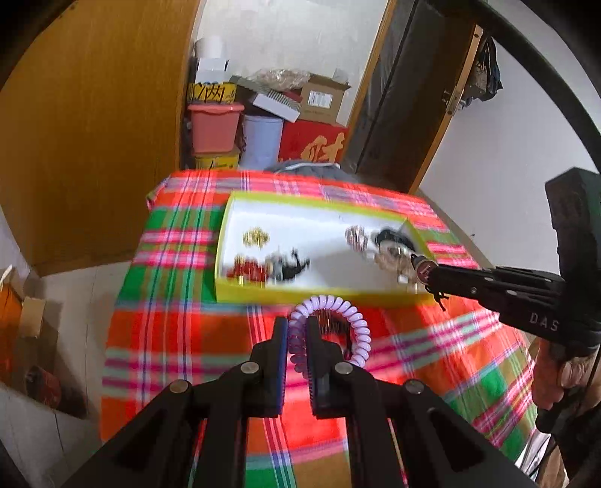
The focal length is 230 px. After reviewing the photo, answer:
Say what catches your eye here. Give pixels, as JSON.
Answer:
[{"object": "lilac spiral coil hair tie", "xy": [357, 330]}]

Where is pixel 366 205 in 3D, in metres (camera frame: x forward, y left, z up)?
(0.410, -0.127, 0.105)

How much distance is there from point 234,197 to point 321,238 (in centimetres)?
12.8

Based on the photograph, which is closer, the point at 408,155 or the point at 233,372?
the point at 233,372

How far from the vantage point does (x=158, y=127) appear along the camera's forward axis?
47.2 centimetres

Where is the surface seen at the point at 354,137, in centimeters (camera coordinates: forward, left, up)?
(161.6, -44.3, 99.1)

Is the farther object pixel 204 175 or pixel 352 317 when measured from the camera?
pixel 204 175

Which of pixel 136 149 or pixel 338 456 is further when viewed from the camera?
pixel 136 149

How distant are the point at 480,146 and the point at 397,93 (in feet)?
2.59

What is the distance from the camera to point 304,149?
1110 millimetres

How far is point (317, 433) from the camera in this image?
0.472 feet

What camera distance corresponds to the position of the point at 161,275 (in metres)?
0.21

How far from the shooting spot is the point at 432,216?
0.47 meters

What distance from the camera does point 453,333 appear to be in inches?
9.56

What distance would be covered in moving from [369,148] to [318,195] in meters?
1.70

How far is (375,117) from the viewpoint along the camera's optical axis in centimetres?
151.9

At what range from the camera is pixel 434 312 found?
10.32 inches

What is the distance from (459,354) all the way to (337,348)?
0.23 metres
